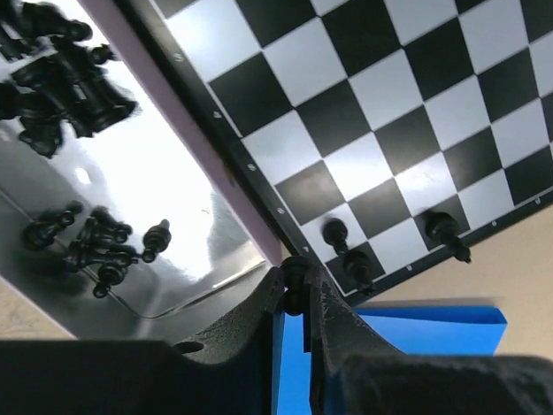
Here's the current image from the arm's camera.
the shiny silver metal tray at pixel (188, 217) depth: 0.239 m
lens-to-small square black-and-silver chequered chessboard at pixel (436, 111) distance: 0.201 m
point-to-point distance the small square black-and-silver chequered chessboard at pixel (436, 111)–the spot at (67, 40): 0.188 m
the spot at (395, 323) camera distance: 0.276 m
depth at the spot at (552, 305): 0.295 m
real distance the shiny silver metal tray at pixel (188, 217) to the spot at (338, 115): 0.109 m
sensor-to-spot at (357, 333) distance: 0.079 m
